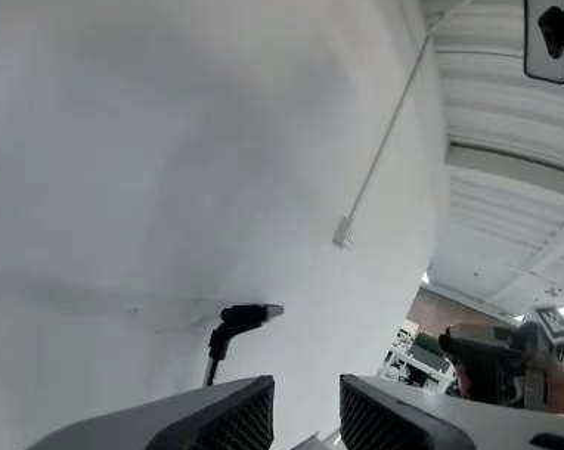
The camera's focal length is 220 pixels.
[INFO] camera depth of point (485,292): 399.3 centimeters
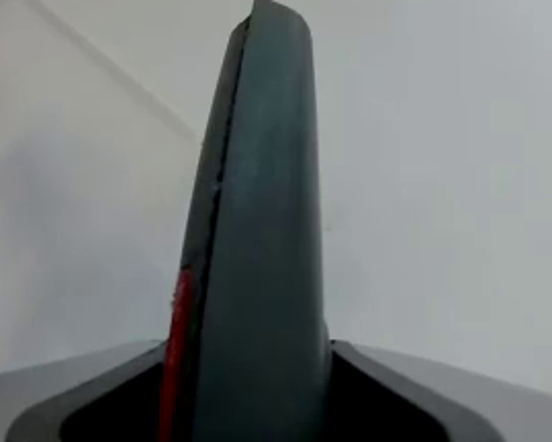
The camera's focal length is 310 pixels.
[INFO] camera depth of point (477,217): 69.5 centimeters
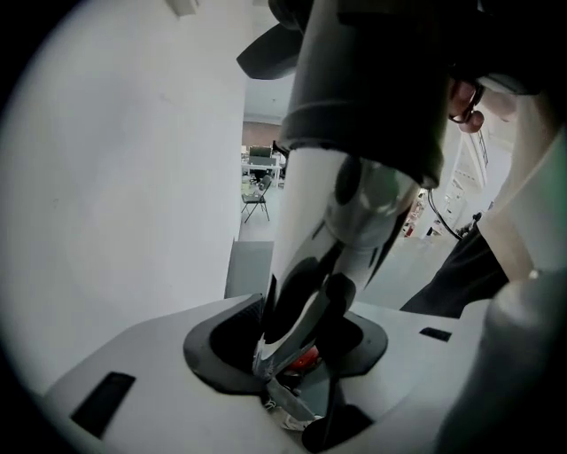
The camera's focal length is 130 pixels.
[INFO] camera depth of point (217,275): 71.4 centimeters
